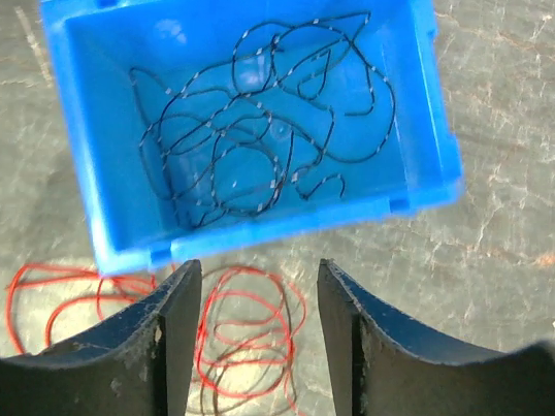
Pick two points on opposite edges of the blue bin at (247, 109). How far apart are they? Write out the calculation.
True size: about 23.7 cm
Edge pixels: (69, 126), (434, 56)
Apparent size = sqrt((434 - 69)^2 + (126 - 56)^2) = 372 px
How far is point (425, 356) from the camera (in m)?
0.065
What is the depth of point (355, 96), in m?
0.324
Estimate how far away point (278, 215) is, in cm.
30.8
